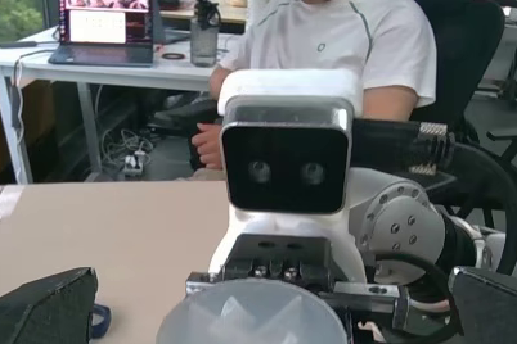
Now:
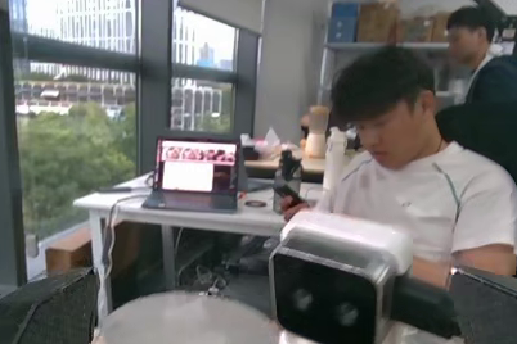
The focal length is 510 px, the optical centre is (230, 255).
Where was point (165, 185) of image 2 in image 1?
[73, 37]
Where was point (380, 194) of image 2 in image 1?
[296, 38]
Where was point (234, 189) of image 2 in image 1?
[150, 40]
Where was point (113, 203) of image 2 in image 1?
[16, 59]
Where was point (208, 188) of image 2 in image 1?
[122, 39]
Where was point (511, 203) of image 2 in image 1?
[420, 41]
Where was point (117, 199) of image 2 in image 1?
[20, 54]
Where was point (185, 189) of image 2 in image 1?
[96, 41]
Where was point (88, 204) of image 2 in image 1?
out of view
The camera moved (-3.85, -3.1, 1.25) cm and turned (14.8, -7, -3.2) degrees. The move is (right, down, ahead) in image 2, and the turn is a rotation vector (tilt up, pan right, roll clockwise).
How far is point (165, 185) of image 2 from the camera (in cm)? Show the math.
Match in image 1: (73, 37)
Lens distortion: small
With the camera's turn undone = (73, 37) rotated by (-14.8, 7, 3.2) degrees = (156, 178)
Shift in x = 156 − 165 = -9 px, too small to triangulate
Depth by eye ≈ 172.6 cm
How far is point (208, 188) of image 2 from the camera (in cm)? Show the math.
Match in image 1: (122, 39)
Lens distortion: small
With the camera's turn undone = (122, 39) rotated by (-14.8, 7, 3.2) degrees = (199, 181)
Shift in x = 199 − 208 = -9 px, too small to triangulate
Depth by eye ≈ 172.8 cm
